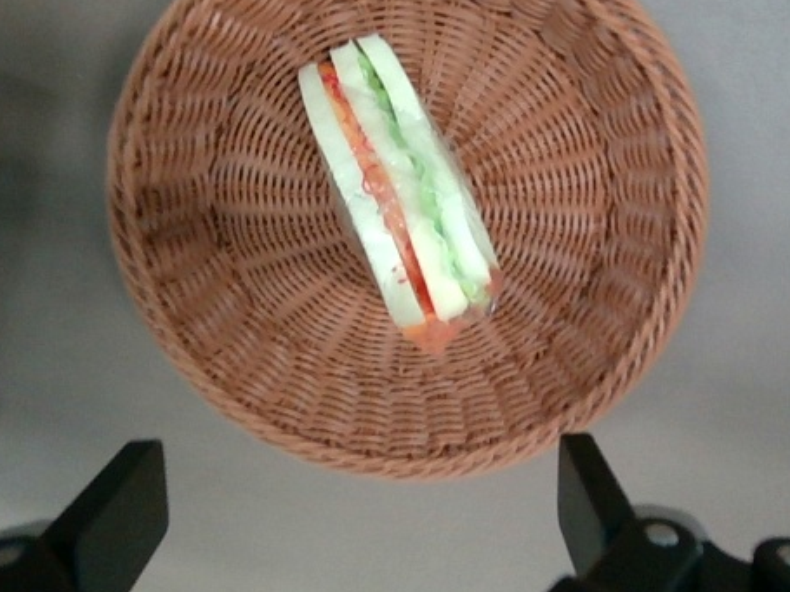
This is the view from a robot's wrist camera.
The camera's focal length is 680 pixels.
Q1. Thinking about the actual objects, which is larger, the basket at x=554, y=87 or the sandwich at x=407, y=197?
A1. The basket.

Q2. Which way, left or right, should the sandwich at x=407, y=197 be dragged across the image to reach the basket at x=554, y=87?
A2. Right.

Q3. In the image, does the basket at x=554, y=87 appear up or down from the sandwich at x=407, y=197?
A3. Up.

